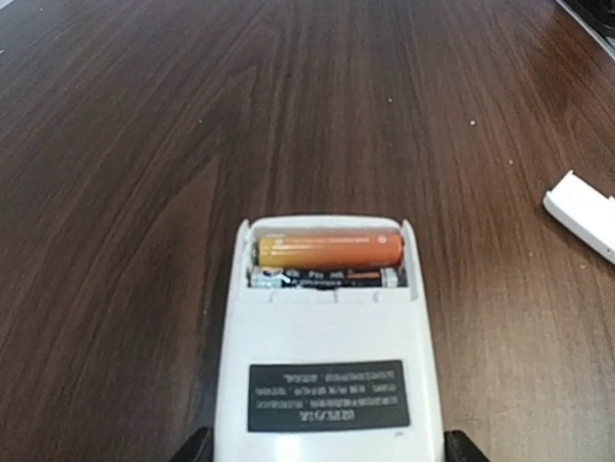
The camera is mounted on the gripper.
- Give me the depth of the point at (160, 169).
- Roughly 6.6 in.
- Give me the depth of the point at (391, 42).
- Roughly 9.6 in.
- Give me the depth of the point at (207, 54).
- Roughly 9.3 in.
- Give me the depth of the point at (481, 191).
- Roughly 6.1 in.
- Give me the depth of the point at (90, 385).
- Roughly 4.3 in.
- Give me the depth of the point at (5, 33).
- Roughly 13.0 in.
